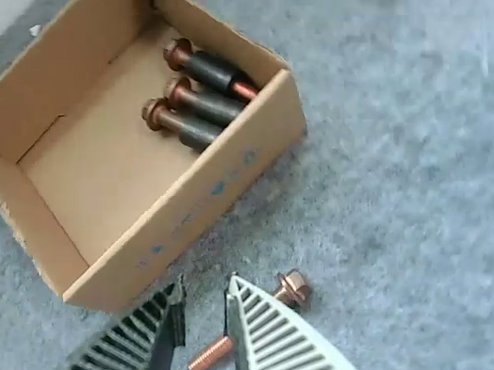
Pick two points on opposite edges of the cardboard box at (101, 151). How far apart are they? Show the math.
Real size ≈ 15.6 cm
Endpoints: (16, 236), (228, 26)
Size in the image = √((228 − 16)² + (236 − 26)²) = 298 px
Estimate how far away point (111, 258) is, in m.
0.202
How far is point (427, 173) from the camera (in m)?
0.209
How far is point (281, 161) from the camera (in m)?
0.240
